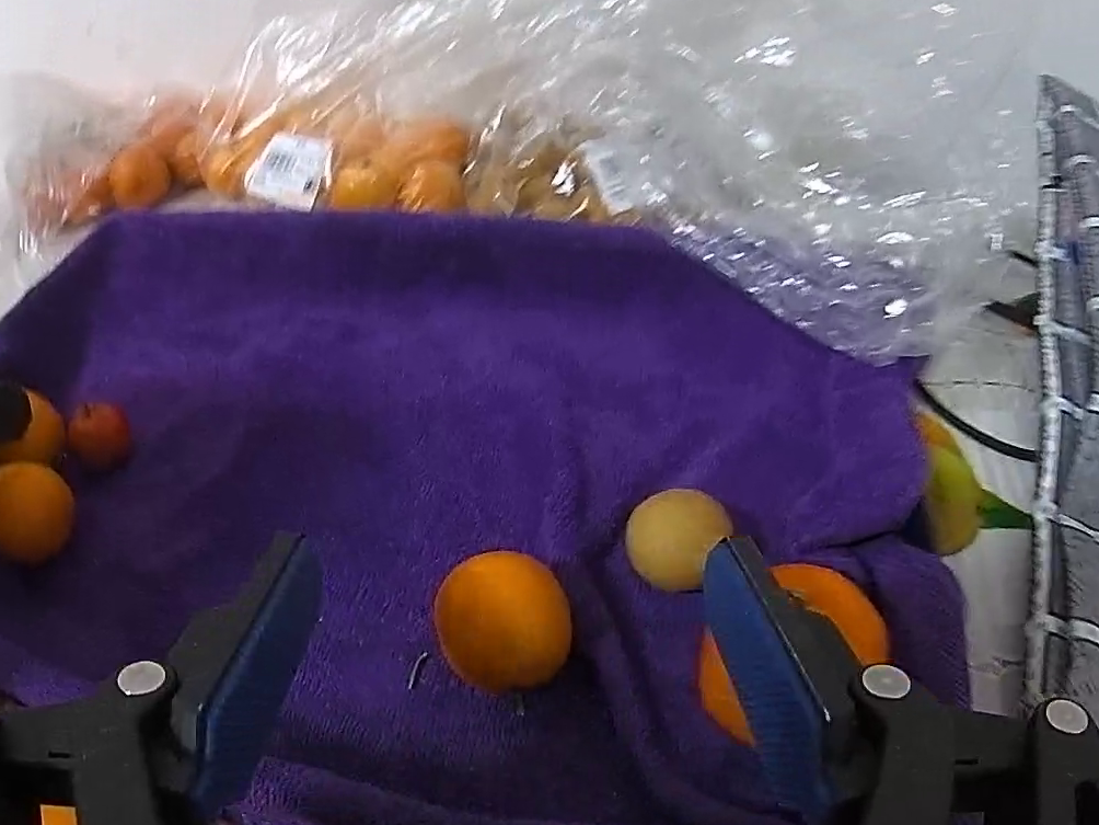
1. How wide should I open the fingers to get around the smooth orange near (504,619)?
3.0 cm
2. Give me the direct distance from the pale yellow fruit near (679,540) to the smooth orange near (504,619).
4.7 cm
